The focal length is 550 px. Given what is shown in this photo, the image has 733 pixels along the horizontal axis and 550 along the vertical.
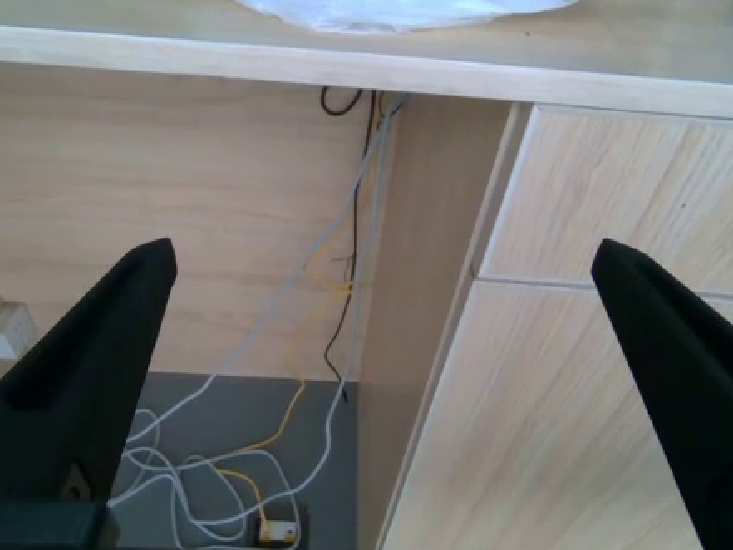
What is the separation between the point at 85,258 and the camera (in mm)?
994

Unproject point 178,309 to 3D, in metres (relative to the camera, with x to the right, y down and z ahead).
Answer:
(-0.380, 0.071, 1.088)

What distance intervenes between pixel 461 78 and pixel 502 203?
3.56 inches

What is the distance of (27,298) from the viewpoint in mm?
1063

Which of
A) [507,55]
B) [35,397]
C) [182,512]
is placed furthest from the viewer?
[182,512]

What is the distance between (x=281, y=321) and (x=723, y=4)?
2.865 ft

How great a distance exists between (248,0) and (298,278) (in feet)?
2.410

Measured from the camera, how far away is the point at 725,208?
329 millimetres

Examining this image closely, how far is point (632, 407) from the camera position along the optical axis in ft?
1.506

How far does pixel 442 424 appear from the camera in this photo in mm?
501

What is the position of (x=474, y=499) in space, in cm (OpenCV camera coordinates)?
(11.4, 24.0, 59.0)

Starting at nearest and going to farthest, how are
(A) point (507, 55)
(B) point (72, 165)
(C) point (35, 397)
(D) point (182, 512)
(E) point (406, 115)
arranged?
(C) point (35, 397) → (A) point (507, 55) → (E) point (406, 115) → (B) point (72, 165) → (D) point (182, 512)

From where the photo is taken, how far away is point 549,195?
332mm

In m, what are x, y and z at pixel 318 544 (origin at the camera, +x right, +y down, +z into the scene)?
(-0.092, 0.501, 1.012)

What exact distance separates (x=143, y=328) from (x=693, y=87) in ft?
0.969

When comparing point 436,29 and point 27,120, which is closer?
point 436,29

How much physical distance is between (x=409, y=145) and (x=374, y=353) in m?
0.360

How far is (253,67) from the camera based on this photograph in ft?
0.890

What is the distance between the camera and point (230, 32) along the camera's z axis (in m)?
0.270

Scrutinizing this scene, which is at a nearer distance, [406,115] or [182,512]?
[406,115]

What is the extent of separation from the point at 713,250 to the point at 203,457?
0.992 meters

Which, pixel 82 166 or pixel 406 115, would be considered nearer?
pixel 406 115

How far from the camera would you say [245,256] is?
99.1cm
